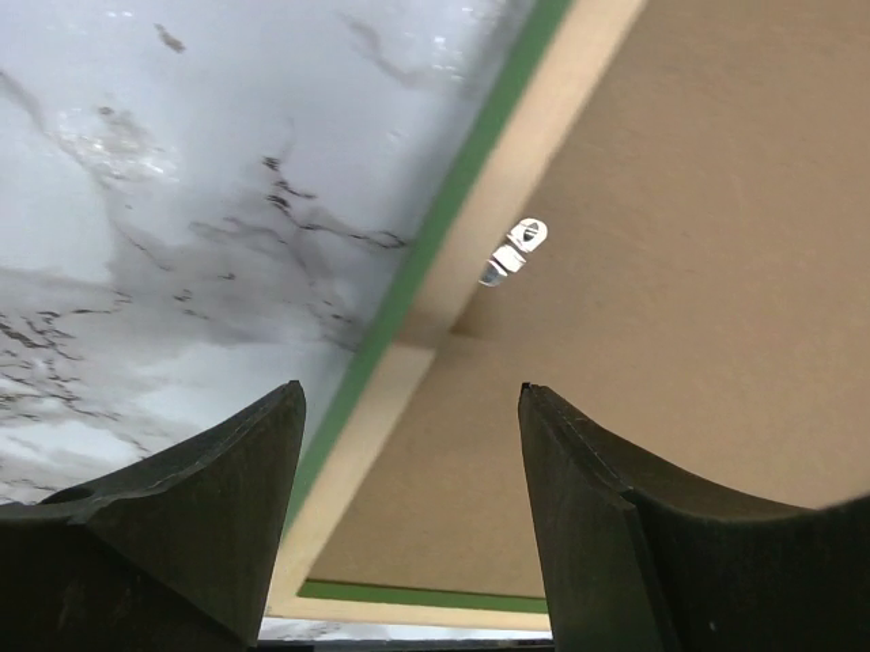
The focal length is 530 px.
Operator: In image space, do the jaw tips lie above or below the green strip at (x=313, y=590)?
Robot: In the picture, the jaw tips are above the green strip at (x=313, y=590).
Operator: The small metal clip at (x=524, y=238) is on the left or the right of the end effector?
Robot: Right, judging by the image.
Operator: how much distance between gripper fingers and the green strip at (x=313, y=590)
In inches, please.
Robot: Approximately 4.9 in.
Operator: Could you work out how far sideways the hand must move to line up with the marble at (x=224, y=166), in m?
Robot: My estimate is 0.048 m to the left.
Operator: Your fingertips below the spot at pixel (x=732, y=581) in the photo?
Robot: No.
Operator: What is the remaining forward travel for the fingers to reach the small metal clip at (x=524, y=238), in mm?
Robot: About 44 mm, forward only.
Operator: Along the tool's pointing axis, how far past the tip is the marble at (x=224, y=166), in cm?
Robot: It's 3.7 cm.
